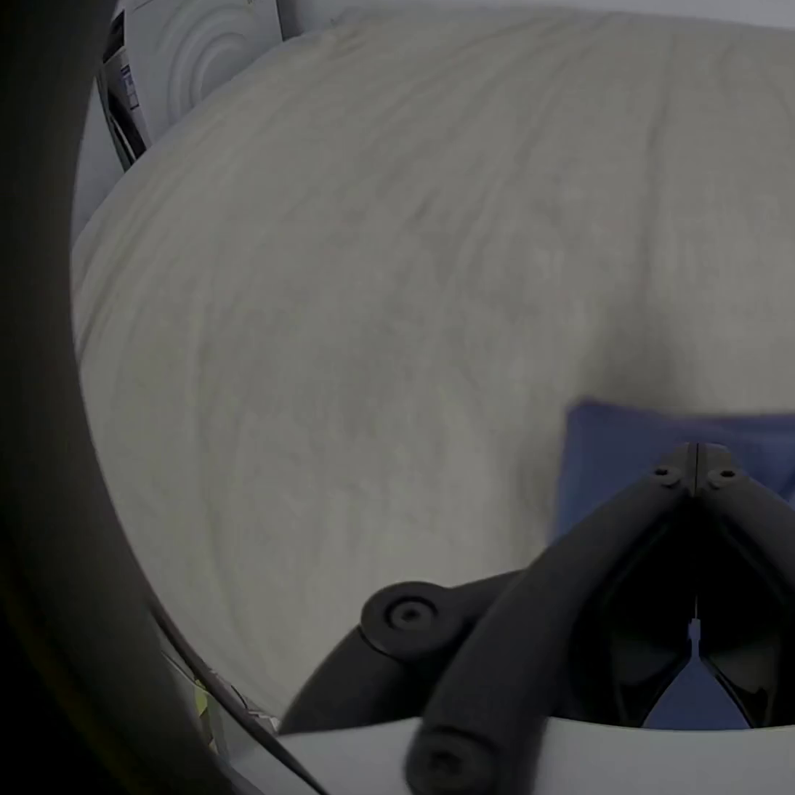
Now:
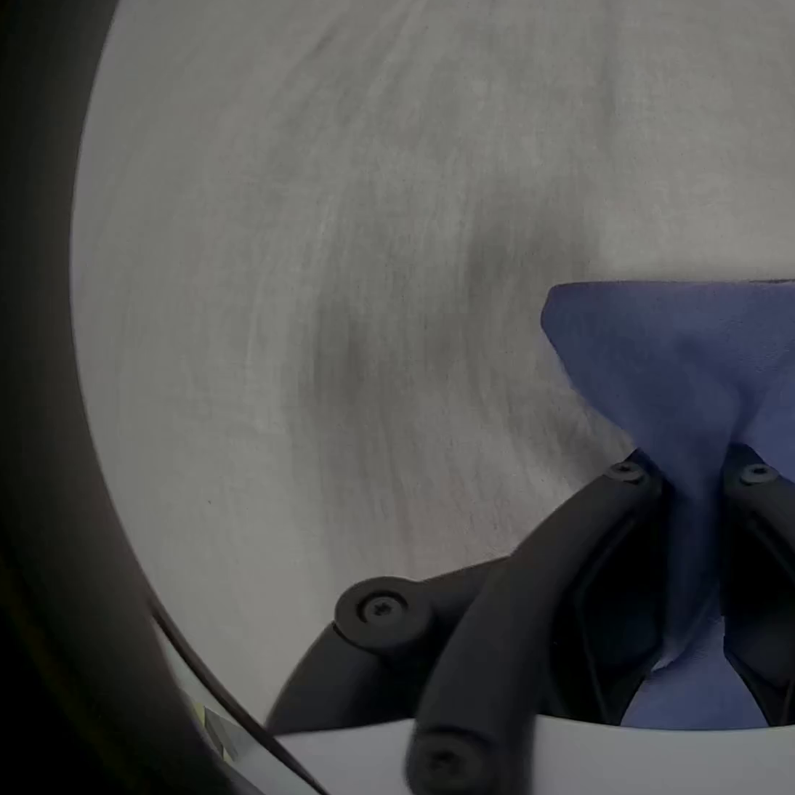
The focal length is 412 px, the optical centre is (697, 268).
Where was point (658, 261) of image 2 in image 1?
[674, 402]
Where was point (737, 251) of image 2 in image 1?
[745, 392]
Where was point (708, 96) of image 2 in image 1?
[733, 255]
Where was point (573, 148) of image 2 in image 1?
[615, 310]
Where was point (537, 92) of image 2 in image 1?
[589, 263]
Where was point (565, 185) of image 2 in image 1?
[606, 341]
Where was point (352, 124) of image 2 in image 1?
[446, 282]
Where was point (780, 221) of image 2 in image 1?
[789, 363]
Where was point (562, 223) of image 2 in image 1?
[602, 371]
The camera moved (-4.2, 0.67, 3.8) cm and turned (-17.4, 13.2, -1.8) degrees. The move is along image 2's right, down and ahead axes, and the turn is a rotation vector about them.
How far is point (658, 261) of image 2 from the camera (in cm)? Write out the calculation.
In image 1: (674, 402)
Lens distortion: small
With the camera's turn undone = (674, 402) rotated by (17.4, -13.2, 1.8) degrees = (576, 272)
Shift in x = 576 - 658 = -82 px
Pixels from centre = 576 - 697 = -121 px
Depth = (focal length * move right - pixels from centre * move ahead) / shift = (412 * (-4.2) - (-121) * 3.8) / (-82) = (-1730.4 - (-459.8)) / (-82) = -1270.6 / (-82) = 15.5 cm
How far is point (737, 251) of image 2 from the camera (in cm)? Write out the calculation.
In image 1: (745, 392)
Lens distortion: small
With the camera's turn undone = (745, 392) rotated by (17.4, -13.2, 1.8) degrees = (647, 263)
Shift in x = 647 - 737 = -90 px
Pixels from centre = 647 - 697 = -50 px
Depth = (focal length * move right - pixels from centre * move ahead) / shift = (412 * (-4.2) - (-50) * 3.8) / (-90) = (-1730.4 - (-190)) / (-90) = -1540.4 / (-90) = 17.1 cm
